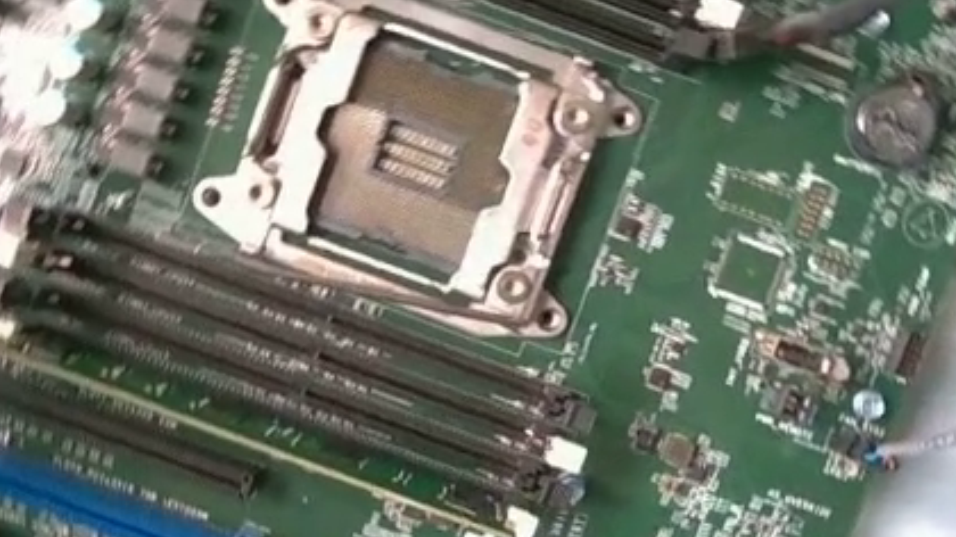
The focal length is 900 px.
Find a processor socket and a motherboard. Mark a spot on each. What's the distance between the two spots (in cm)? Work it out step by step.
Processor socket: at (422, 142), depth ≈ 23.4 cm
Motherboard: at (322, 228), depth ≈ 23.5 cm
Offset in the image plane ≈ 3.5 cm
Depth offset = 23.5 - 23.4 = 0.1 cm
Straight-line distance = √(offset in the image plane² + depth offset²) = √(3.5² + 0.1²) = 3.5 cm
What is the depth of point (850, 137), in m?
0.235
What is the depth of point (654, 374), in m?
0.238
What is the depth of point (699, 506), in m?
0.240
